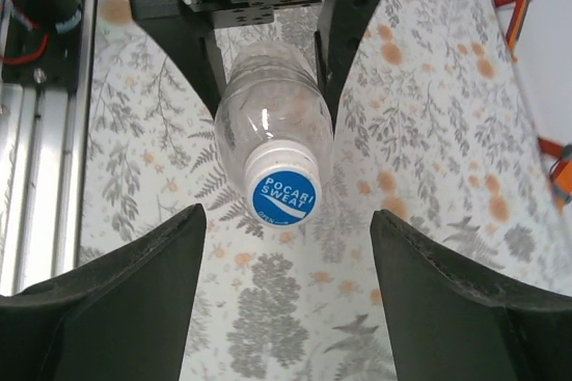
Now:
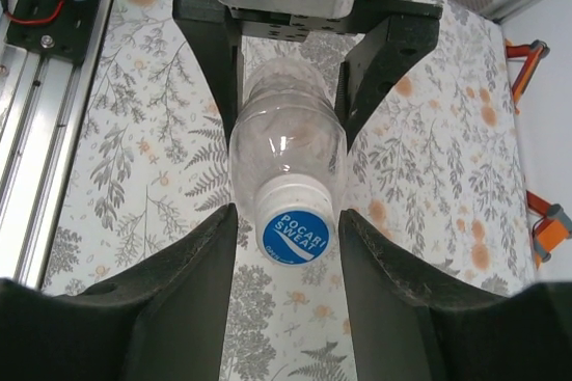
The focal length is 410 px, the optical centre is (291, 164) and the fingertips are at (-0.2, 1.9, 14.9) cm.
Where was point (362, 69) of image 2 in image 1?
[327, 31]
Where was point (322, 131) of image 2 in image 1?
[298, 97]
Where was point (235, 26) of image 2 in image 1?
[200, 19]
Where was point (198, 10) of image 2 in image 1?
[154, 8]
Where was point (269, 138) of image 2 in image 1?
[247, 113]
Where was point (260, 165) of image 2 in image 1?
[241, 140]
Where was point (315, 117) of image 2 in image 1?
[290, 86]
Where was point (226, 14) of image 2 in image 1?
[181, 6]
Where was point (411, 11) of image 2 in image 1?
out of view
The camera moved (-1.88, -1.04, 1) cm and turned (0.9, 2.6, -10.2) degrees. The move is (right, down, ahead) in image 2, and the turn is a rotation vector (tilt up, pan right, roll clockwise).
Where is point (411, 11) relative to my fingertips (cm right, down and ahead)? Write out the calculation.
Match in image 1: out of view, so can't triangulate
Depth by eye ≈ 16.5 cm
Right of the camera = (x - centre x) × depth / focal length = (411 - 291) × 16.5 / 410 = 4.8 cm
Down from the camera = (y - centre y) × depth / focal length = (11 - 164) × 16.5 / 410 = -6.2 cm
Offset = (right, down, depth) - fingertips = (4.8, -6.2, 16.5) - (-0.2, 1.9, 14.9) = (5.0, -8.1, 1.6) cm
Between the fingers? no
